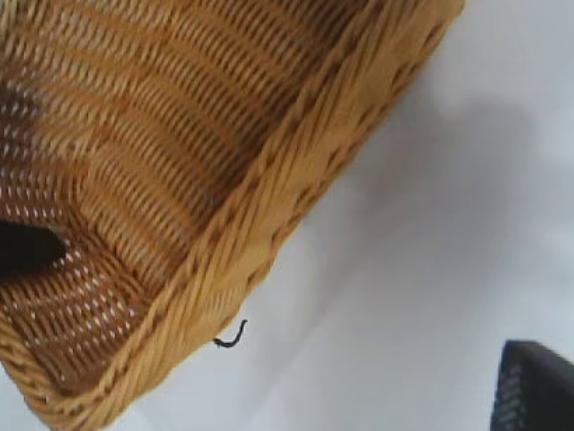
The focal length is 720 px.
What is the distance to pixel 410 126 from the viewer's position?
310 mm

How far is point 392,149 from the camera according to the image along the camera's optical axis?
1.029 ft

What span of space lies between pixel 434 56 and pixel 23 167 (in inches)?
8.25

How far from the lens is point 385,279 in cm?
31.3

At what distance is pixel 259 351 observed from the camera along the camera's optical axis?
34.7 centimetres

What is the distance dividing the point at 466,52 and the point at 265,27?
0.312 feet

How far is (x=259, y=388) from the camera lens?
34.6 centimetres

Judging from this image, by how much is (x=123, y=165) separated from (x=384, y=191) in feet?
0.471

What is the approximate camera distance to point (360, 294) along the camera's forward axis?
0.320m

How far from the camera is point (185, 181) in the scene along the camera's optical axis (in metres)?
0.359

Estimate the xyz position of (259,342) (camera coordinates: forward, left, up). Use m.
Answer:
(0.347, 0.013, -0.061)

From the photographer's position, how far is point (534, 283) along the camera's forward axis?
28.1 cm

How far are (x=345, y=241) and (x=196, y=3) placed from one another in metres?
0.142

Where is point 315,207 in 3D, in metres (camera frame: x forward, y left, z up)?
(0.331, -0.013, 0.003)

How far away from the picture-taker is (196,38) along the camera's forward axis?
358mm

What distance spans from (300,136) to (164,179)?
15.0cm

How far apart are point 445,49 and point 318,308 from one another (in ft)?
0.411

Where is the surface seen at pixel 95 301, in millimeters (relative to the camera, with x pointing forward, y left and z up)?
(352, 94, -43)
